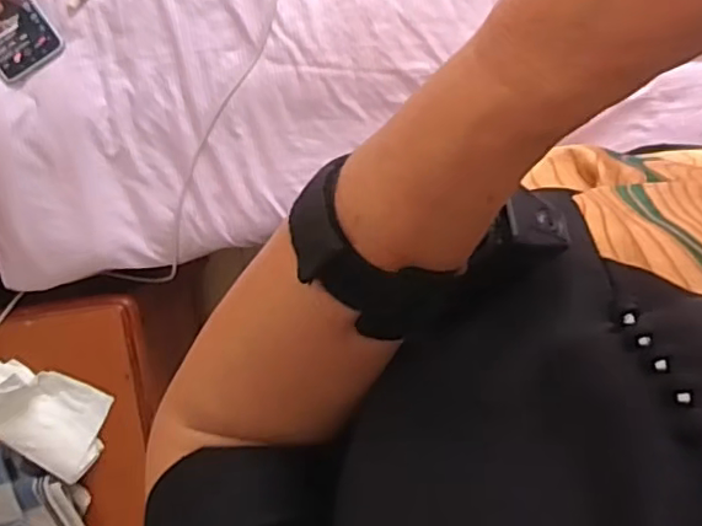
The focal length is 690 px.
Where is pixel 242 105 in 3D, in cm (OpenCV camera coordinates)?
(-12.2, -17.7, 73.7)

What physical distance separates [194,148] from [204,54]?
10.4 centimetres

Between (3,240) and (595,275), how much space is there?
2.227ft

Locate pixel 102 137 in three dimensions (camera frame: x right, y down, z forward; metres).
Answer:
(-0.284, -0.145, 0.744)

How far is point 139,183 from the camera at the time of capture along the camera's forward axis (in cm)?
76.7

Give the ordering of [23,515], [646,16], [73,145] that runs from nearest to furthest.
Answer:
1. [646,16]
2. [73,145]
3. [23,515]

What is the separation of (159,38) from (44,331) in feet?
1.230

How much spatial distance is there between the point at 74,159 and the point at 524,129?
66.7 cm

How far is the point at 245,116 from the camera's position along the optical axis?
0.740 meters

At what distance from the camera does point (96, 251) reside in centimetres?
75.2

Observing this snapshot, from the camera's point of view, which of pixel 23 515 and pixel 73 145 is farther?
pixel 23 515

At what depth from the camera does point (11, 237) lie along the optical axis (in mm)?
747

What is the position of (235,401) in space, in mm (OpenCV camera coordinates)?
(-46, 52, 266)

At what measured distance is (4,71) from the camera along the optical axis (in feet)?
2.317

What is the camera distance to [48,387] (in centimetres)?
80.0

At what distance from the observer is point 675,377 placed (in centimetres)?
22.5

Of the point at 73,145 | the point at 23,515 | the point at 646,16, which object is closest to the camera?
the point at 646,16

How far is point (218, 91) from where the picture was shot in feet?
2.400

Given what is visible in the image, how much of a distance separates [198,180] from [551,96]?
2.068 ft

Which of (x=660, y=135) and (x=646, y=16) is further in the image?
(x=660, y=135)

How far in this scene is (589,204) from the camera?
0.332 m

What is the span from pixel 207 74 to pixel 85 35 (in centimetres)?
14.7
